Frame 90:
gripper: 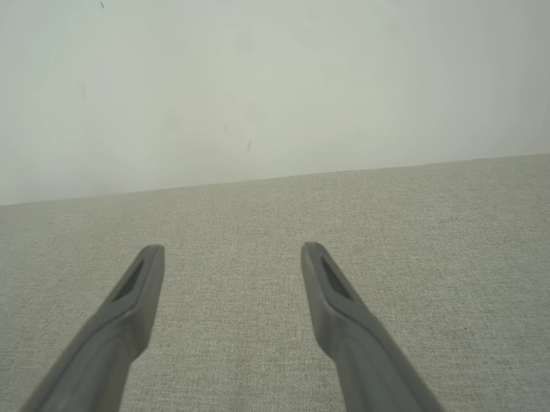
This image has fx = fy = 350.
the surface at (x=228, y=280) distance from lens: 0.264 meters.
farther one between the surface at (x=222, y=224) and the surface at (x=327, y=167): The surface at (x=327, y=167).
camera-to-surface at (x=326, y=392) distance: 0.179 meters.
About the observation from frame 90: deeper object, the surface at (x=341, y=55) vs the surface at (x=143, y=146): The surface at (x=143, y=146).
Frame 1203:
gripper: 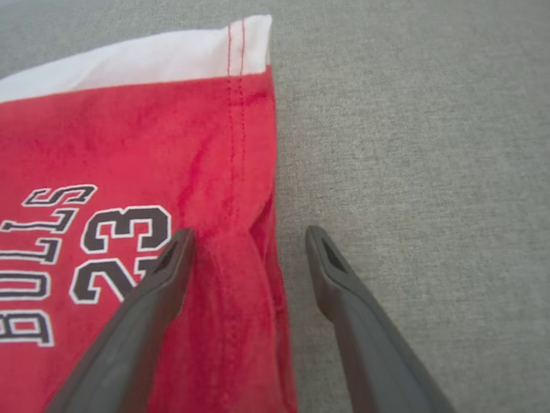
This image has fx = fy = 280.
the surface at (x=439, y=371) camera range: 0.087 meters.
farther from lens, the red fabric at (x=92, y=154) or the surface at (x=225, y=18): The surface at (x=225, y=18).
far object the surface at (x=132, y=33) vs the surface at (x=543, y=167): The surface at (x=132, y=33).
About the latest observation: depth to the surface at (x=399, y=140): 0.123 meters.
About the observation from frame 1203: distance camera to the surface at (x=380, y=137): 0.124 meters.
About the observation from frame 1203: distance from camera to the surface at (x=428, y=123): 0.125 meters.
